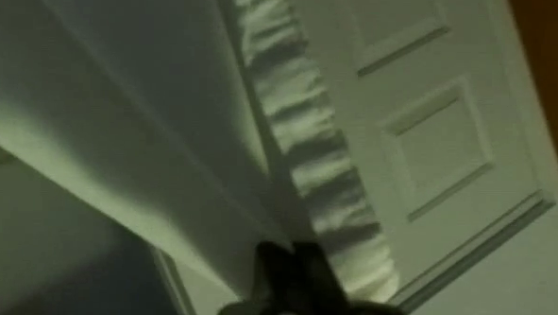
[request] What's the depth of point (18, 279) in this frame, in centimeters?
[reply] The camera is 151.7cm from point (18, 279).
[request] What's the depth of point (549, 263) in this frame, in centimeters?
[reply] The camera is 62.6cm from point (549, 263).
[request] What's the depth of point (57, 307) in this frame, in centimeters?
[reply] The camera is 154.6cm from point (57, 307).
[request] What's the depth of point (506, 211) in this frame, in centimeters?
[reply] The camera is 61.0cm from point (506, 211).
